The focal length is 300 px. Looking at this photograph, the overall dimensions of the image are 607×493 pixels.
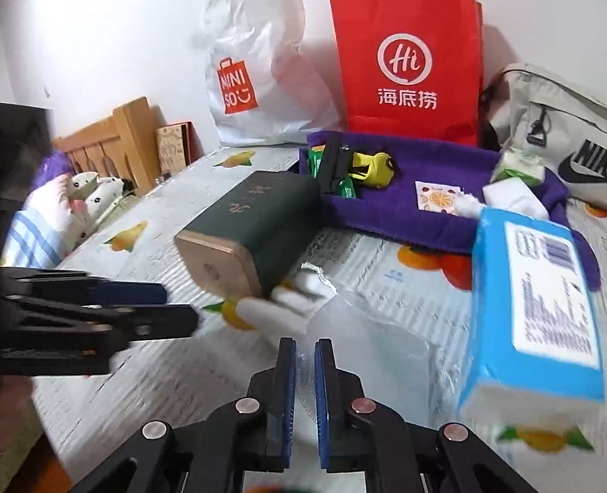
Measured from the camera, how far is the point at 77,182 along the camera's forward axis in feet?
3.37

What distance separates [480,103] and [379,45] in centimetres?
17.9

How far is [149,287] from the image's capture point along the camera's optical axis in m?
0.19

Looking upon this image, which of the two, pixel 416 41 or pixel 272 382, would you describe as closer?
pixel 272 382

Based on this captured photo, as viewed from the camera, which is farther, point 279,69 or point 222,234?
point 279,69

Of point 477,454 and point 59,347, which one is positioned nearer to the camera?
point 477,454

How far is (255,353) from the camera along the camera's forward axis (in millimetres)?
204

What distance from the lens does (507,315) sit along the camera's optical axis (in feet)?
0.43

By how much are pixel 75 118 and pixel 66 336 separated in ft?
5.82

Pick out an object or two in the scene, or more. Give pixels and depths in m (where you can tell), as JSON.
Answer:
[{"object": "yellow tape measure", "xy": [374, 167], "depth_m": 0.344}, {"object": "purple cloth", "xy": [404, 216], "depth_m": 0.257}, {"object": "white Miniso bag", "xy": [260, 82], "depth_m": 0.431}, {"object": "grey Nike bag", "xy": [590, 155]}, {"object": "glove", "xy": [280, 310], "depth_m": 0.198}, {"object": "clear plastic bag", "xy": [372, 353]}]

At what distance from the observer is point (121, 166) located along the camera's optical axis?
1.04 m

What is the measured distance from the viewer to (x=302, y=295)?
0.754 feet

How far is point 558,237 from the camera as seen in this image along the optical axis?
16.9cm

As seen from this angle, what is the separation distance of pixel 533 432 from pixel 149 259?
39.0 centimetres

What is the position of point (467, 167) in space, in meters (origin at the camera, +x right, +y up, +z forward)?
(0.235, 0.118, 0.375)

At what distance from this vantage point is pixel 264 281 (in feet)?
0.75

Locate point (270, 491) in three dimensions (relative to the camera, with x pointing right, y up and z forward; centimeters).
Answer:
(-1.9, -13.7, 12.6)

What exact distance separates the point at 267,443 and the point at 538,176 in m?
0.35
